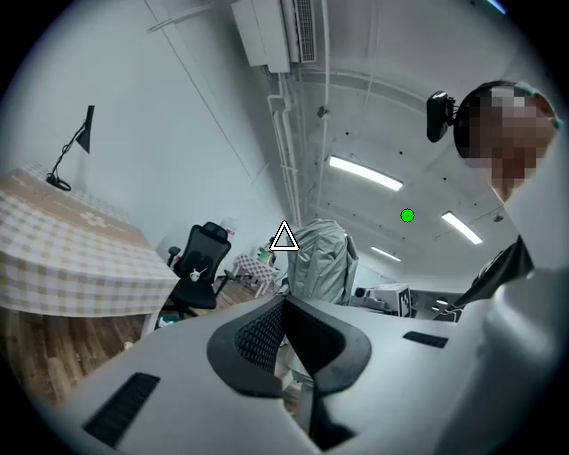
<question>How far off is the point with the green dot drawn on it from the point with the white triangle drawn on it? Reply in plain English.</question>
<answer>The estimated distance from the point with the green dot drawn on it to the point with the white triangle drawn on it is 415 centimeters.</answer>
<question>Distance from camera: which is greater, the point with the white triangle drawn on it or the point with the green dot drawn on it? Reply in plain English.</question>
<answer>Depth comparison of the point with the white triangle drawn on it and the point with the green dot drawn on it: the farther is the point with the white triangle drawn on it.</answer>
